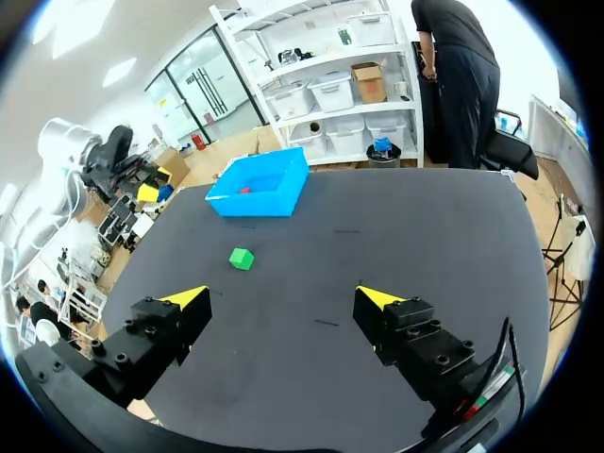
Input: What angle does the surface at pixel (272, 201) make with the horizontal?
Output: 88 deg.
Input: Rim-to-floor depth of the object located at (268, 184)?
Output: 2.8 inches.
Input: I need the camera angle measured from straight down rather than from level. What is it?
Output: 45 deg.
